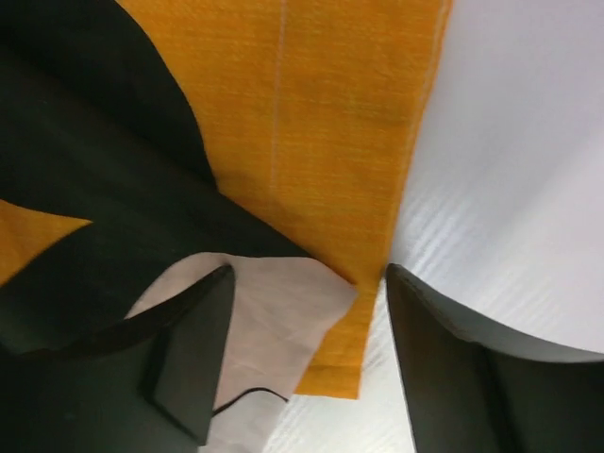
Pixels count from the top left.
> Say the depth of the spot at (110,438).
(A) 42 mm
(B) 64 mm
(B)
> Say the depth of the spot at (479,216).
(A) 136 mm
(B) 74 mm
(A)
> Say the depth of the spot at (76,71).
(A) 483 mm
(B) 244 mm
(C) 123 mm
(C)
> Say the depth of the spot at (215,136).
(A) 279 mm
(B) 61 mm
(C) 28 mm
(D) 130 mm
(D)
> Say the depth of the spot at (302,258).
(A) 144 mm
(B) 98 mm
(A)
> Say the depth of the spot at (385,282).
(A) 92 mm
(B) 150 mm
(B)
